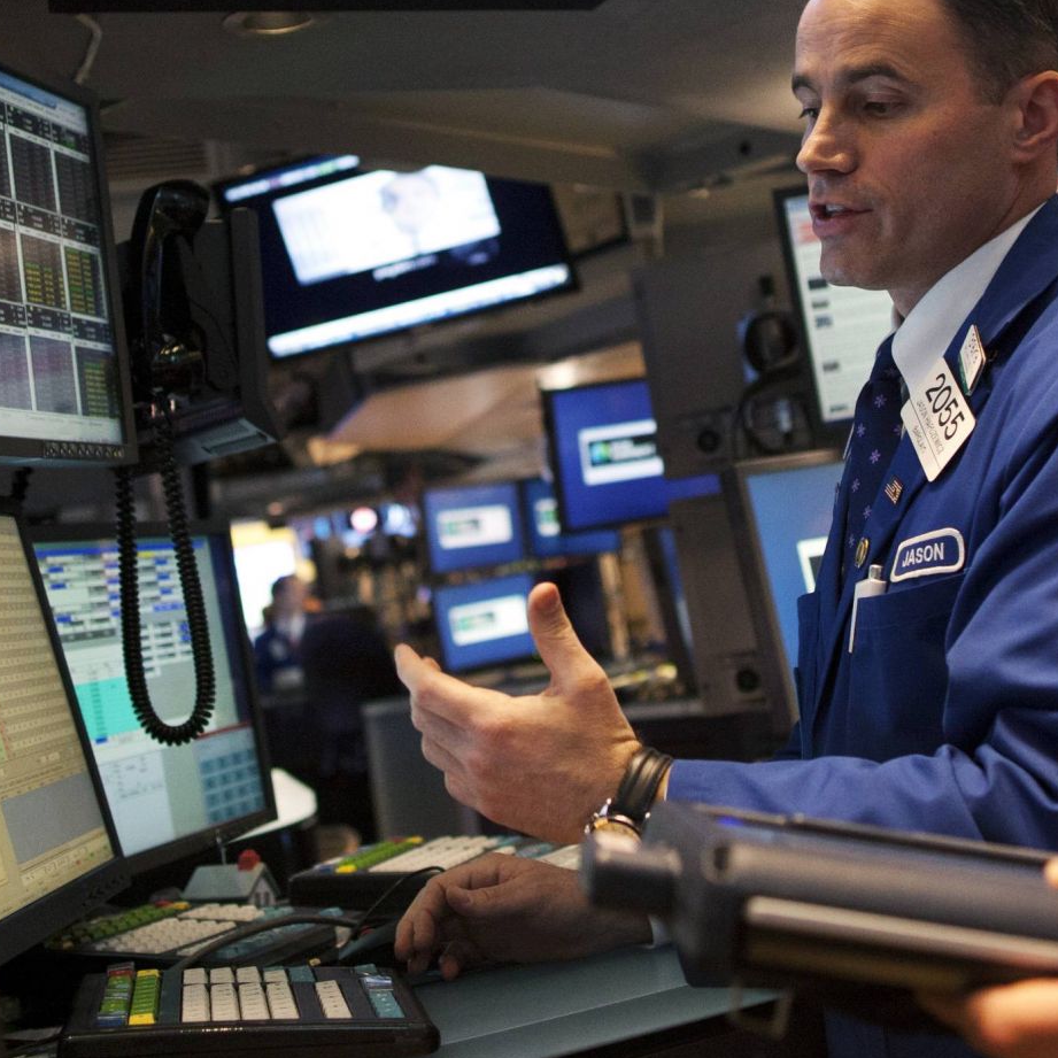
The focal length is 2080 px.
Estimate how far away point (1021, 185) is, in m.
1.659
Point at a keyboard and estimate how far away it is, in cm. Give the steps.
Location: (236, 1021)
Edge pixels: (62, 1029), (424, 1013)
Size in pixels = sqrt((424 - 62)**2 + (1029 - 1013)**2) = 362 px
Real size ~ 22.7 cm
Distance = focal length * real size / size in pixels = 2080 * 22.7 / 362 = 130.4 cm
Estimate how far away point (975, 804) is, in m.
1.222
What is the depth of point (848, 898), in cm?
75.4
